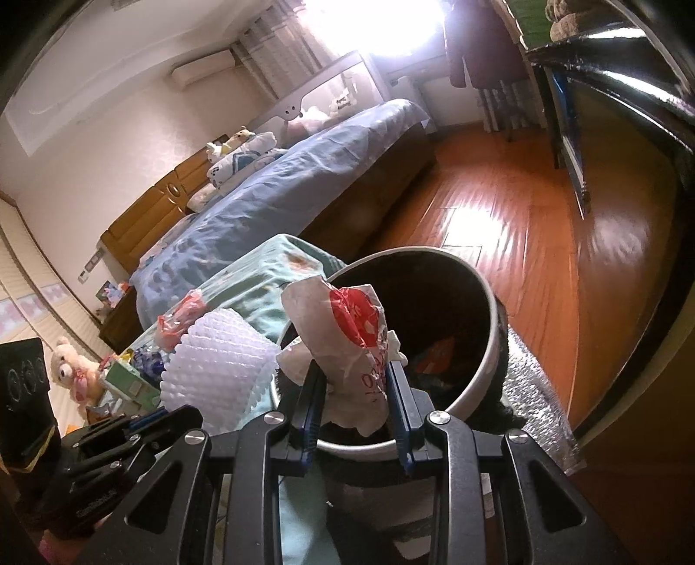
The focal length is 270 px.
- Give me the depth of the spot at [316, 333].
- About 4.1 inches.
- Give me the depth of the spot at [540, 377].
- About 12.3 inches.
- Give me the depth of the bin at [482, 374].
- About 5.3 inches.
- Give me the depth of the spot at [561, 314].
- About 21.3 inches.
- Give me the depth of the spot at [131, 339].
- About 64.8 inches.
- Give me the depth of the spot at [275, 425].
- About 2.9 inches.
